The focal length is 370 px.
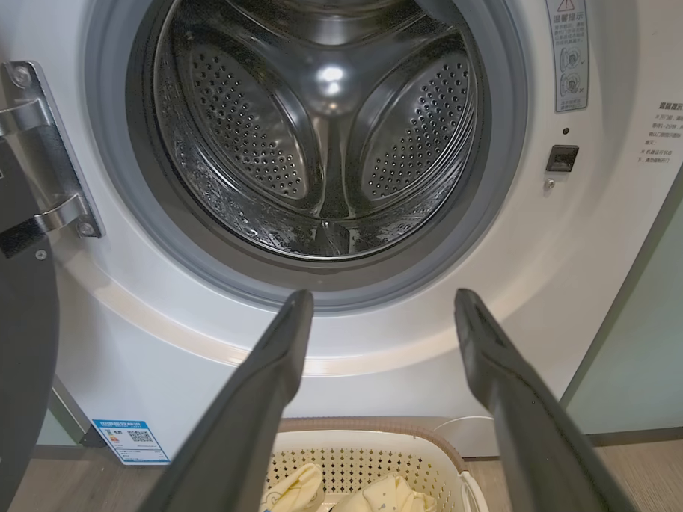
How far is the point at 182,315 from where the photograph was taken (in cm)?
38.4

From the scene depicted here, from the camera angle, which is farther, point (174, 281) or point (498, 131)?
point (174, 281)

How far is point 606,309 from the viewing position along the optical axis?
340 mm

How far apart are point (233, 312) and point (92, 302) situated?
4.85 inches

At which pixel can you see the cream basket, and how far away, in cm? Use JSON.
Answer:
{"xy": [387, 445], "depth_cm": 45.0}

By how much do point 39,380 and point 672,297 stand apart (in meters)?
0.567

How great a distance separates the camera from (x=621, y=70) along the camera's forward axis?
22.0cm

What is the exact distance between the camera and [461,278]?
0.345 m

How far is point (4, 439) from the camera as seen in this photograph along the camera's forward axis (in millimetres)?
276

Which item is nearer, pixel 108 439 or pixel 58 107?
pixel 58 107

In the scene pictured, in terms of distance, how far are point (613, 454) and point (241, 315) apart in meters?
0.612

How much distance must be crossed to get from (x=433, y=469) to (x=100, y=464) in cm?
50.4

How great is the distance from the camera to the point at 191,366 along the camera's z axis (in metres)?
0.404

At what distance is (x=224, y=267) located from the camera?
1.157ft

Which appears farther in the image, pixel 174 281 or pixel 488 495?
pixel 488 495

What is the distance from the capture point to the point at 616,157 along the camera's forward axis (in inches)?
9.86

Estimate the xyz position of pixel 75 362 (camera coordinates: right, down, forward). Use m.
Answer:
(-0.277, 0.111, 0.410)

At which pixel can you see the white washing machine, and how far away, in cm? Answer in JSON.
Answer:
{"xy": [602, 231], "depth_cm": 28.7}

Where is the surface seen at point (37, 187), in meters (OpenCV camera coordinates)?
(-0.218, -0.049, 0.279)
